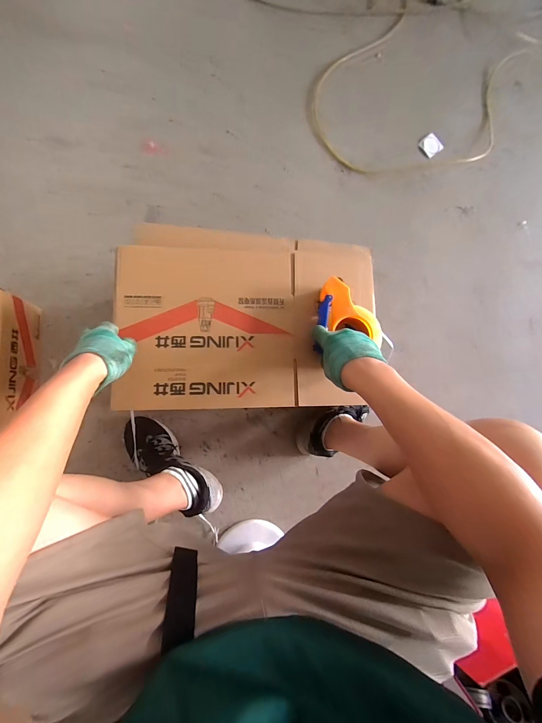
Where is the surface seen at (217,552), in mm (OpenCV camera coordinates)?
(-81, 288, 457)

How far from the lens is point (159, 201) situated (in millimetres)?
838

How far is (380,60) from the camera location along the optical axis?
0.95m

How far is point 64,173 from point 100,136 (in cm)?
15.1

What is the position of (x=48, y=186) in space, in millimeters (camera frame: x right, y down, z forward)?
(-599, -471, 816)

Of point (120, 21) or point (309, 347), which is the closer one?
point (309, 347)

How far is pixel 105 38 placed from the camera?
852 mm

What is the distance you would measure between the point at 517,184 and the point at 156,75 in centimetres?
110.3

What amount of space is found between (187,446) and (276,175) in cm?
79.0

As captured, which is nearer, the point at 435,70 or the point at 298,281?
the point at 298,281

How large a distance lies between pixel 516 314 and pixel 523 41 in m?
0.92

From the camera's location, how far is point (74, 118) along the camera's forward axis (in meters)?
0.84

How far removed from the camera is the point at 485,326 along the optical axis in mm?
936

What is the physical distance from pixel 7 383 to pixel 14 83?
0.82m

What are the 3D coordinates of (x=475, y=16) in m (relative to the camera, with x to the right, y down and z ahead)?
(0.662, -1.118, 0.984)

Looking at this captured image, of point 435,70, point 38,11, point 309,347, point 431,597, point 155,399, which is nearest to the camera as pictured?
point 431,597

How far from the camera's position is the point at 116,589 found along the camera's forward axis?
0.36 m

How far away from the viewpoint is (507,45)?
996 mm

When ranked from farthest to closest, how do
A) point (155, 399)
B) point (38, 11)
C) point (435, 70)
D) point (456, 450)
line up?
point (435, 70)
point (38, 11)
point (155, 399)
point (456, 450)

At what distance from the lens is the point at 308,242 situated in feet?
2.10

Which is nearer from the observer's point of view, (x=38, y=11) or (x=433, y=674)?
(x=433, y=674)

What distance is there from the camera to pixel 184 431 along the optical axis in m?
0.76

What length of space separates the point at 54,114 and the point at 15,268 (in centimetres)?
44.7
